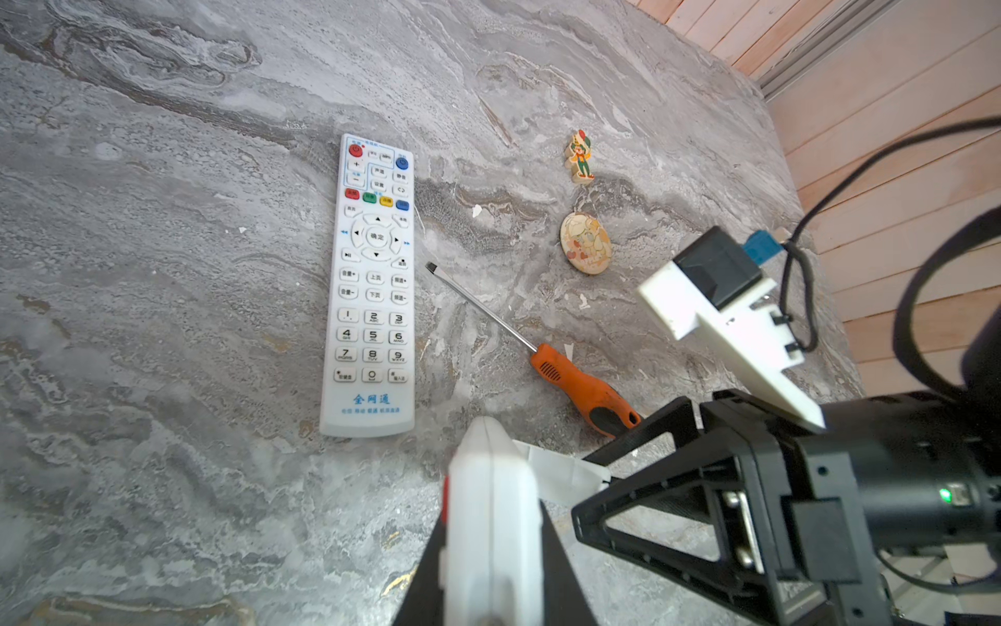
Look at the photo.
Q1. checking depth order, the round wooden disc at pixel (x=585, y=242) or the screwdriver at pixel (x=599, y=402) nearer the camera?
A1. screwdriver

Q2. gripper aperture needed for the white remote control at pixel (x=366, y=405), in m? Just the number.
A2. 0.048

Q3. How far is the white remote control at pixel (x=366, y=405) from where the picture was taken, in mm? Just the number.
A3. 189

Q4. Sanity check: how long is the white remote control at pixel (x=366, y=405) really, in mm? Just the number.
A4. 180

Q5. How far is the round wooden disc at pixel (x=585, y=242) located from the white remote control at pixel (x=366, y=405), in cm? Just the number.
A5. 23.1

